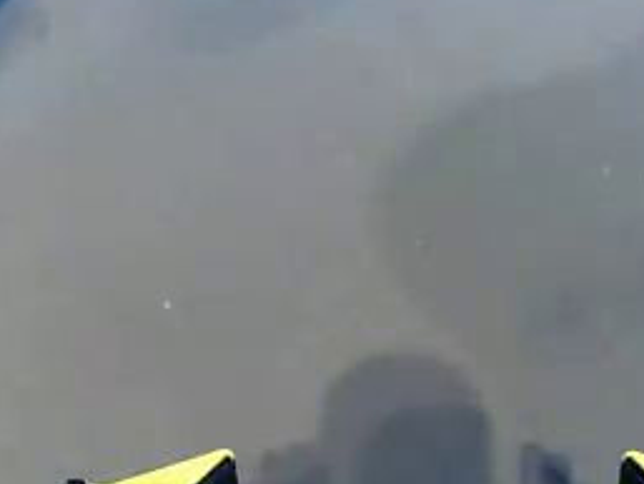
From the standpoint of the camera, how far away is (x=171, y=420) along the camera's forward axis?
223 mm

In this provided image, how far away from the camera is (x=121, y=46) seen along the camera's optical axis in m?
0.33

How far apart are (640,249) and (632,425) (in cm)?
8.2

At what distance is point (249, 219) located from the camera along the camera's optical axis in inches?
10.05

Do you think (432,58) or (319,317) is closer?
(319,317)

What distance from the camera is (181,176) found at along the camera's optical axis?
274 mm

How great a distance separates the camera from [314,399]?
215mm

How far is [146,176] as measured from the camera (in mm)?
279

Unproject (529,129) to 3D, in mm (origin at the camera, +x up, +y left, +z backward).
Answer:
(58, -103, -247)

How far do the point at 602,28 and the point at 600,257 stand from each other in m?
0.15

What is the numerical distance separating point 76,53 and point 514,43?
298 mm

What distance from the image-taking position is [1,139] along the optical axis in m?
0.32

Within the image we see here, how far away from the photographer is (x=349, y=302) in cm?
22.9

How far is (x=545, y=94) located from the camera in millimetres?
254

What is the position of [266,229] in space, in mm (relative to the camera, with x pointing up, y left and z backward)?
(6, 26, -251)

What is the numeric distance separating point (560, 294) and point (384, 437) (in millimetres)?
97

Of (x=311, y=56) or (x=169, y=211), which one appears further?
(x=311, y=56)

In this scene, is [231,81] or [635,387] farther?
[231,81]

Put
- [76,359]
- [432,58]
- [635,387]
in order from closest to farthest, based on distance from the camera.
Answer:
[635,387]
[76,359]
[432,58]

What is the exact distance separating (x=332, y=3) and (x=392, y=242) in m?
0.17

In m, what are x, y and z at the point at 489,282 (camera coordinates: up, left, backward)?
(-0.017, -0.072, -0.220)

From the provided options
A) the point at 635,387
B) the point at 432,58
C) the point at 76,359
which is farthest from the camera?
the point at 432,58

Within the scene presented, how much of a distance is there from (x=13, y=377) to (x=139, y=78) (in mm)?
190
